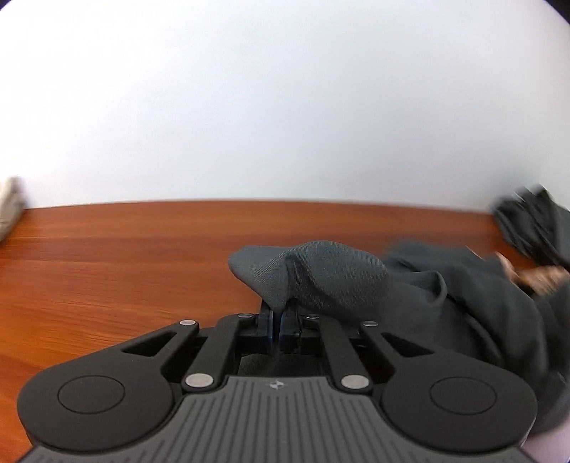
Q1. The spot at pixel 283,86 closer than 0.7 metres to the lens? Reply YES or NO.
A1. YES.

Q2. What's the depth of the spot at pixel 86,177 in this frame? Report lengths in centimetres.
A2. 41.5 centimetres.

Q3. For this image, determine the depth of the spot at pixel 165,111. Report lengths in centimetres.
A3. 37.4 centimetres.

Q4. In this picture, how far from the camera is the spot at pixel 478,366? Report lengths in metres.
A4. 0.055 metres.

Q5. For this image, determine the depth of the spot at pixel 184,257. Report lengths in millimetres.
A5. 340 millimetres.

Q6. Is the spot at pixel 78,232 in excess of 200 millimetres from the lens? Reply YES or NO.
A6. YES.

